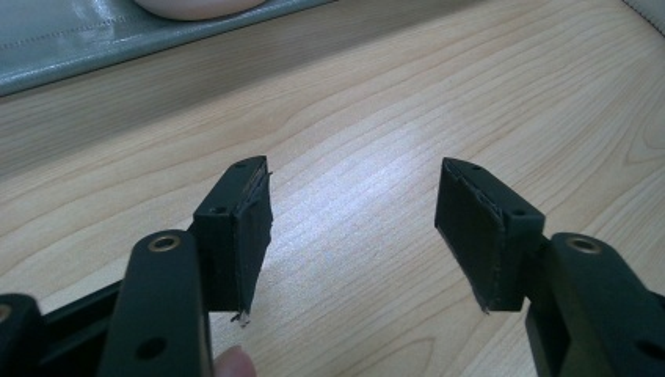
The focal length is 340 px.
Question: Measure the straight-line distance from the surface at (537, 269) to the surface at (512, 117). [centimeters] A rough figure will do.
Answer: I get 17 centimeters.

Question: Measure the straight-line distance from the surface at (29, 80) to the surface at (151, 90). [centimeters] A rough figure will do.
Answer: I get 5 centimeters.

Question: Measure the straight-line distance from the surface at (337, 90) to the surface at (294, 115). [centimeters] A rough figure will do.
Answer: I get 3 centimeters.

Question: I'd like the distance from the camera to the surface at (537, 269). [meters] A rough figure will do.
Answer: Looks like 0.08 meters.

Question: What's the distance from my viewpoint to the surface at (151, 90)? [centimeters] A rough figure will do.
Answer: About 17 centimeters.

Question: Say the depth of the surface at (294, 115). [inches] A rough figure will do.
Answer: Approximately 7 inches.

